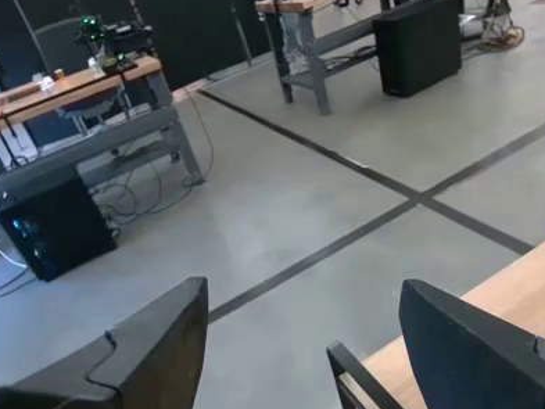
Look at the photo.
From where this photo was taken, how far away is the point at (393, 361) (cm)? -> Depth: 32.1cm.
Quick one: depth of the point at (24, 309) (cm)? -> Maybe 232.5cm.
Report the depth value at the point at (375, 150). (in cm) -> About 283.0cm.
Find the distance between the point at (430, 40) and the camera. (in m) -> Approximately 3.325m.
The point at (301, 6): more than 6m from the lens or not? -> nope
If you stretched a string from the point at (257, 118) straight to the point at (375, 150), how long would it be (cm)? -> 137.2cm or so.
